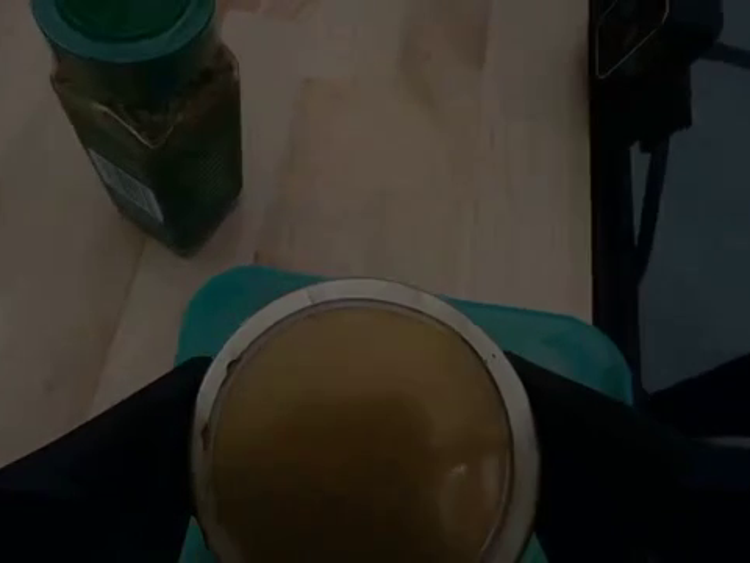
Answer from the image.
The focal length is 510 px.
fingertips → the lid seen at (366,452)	3.1 cm
